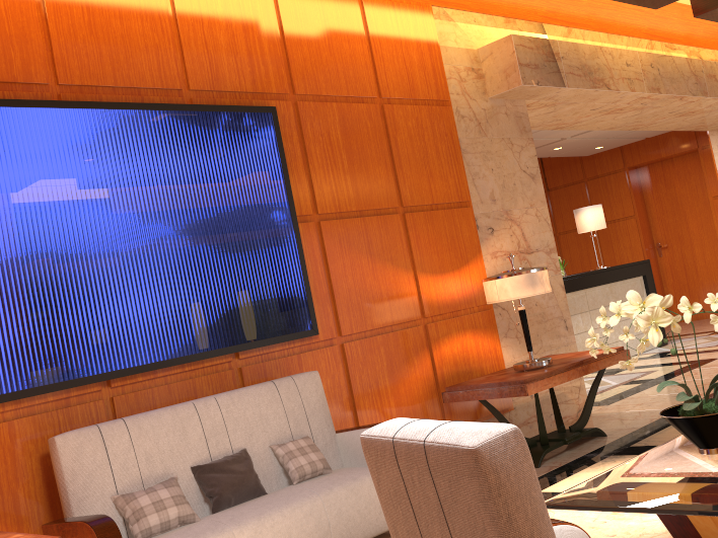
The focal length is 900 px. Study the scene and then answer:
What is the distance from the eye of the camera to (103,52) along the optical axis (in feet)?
16.3

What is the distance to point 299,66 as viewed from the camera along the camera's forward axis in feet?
19.4

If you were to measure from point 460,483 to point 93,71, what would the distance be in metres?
3.86

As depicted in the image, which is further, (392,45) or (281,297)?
(392,45)

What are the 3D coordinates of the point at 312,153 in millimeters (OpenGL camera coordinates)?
(-299, 754, -5858)

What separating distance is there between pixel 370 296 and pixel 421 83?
5.83 ft

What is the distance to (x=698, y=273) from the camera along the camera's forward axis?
14315mm

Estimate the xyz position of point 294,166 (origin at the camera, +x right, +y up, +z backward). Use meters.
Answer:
(-0.41, 0.65, -5.74)

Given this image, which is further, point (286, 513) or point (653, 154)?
point (653, 154)

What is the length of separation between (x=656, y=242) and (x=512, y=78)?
8599 millimetres

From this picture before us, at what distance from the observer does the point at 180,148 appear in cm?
512

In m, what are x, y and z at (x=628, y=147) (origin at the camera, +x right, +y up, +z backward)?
(4.44, 2.01, -14.56)

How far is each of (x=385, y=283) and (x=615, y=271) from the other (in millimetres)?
5757

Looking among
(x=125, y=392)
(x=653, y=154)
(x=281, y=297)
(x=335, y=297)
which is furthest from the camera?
(x=653, y=154)

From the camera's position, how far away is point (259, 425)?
192 inches

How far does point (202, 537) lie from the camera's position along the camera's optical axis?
13.4 ft

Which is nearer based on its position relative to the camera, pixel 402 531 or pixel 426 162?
pixel 402 531

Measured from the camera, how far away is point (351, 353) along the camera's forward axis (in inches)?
228

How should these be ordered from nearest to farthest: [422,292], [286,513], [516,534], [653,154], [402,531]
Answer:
[516,534], [402,531], [286,513], [422,292], [653,154]

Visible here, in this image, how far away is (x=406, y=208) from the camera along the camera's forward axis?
6402 millimetres

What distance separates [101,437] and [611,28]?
6.72 m

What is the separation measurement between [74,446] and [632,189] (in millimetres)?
12100

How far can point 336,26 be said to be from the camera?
6200 mm
